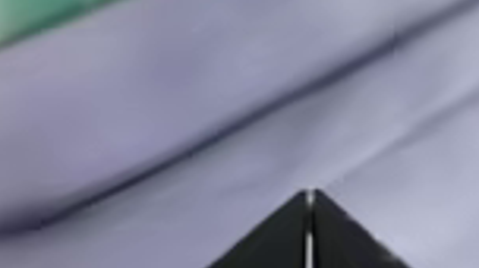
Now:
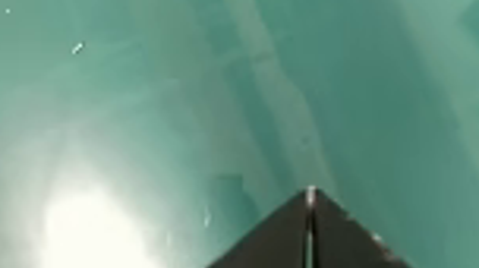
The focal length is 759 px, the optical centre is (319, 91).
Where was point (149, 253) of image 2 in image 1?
out of view
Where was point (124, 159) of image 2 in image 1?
out of view
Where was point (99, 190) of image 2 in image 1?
out of view
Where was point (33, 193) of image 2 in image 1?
out of view
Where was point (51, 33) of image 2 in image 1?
out of view
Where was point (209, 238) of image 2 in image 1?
out of view
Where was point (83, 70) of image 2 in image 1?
out of view
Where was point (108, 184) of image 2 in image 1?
out of view
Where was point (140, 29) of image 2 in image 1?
out of view
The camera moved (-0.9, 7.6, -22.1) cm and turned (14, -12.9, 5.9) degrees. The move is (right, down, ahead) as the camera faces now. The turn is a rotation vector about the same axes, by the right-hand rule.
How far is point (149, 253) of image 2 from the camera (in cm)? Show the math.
In image 1: out of view, so can't triangulate
Depth by eye ≈ 42.6 cm
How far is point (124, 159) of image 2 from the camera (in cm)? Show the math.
In image 1: out of view, so can't triangulate
Depth by eye ≈ 43.2 cm
